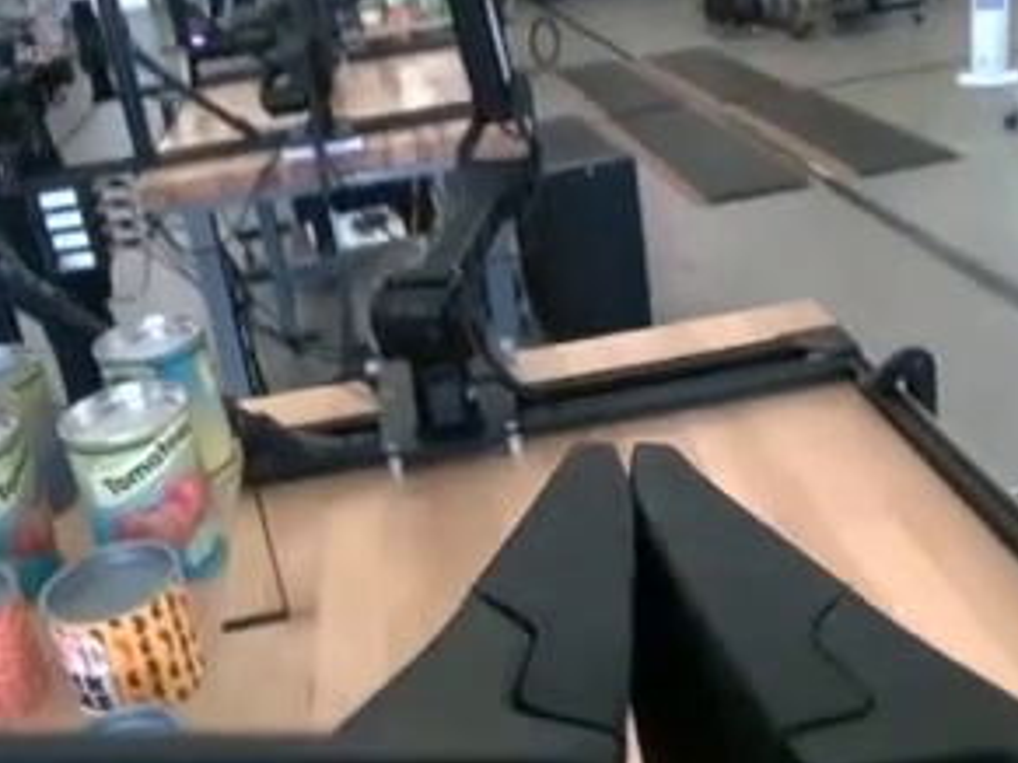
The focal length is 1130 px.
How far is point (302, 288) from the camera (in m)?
3.235
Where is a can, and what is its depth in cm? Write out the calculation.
Pixel: (117, 603)
Endpoints: (99, 549), (142, 701)
Apparent size = √((142 - 99)² + (701 - 549)²) = 158 px
Physical size ≈ 7.5 cm
Depth = focal length · physical size / apparent size = 1130 · 7.5 / 158 = 53.6 cm
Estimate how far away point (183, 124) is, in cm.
253.2
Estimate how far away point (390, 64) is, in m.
2.864
